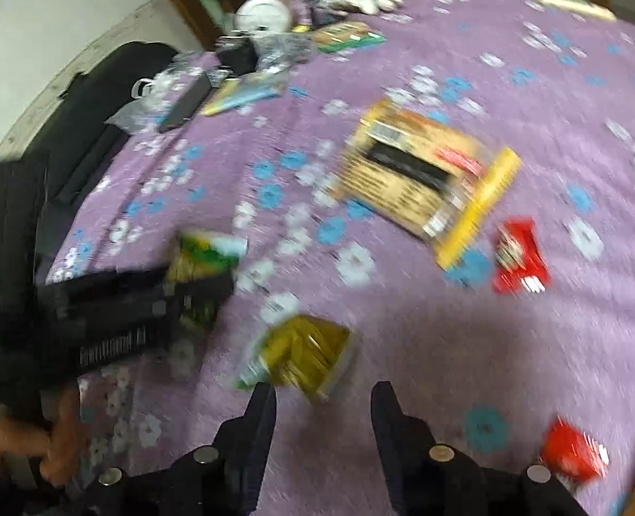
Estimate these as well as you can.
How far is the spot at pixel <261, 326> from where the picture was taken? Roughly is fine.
7 inches
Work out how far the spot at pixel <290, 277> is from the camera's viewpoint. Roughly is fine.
8 inches
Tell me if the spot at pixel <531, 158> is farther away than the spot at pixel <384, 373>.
Yes
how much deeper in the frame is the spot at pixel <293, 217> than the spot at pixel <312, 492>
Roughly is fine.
4 inches
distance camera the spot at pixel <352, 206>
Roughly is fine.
8 inches
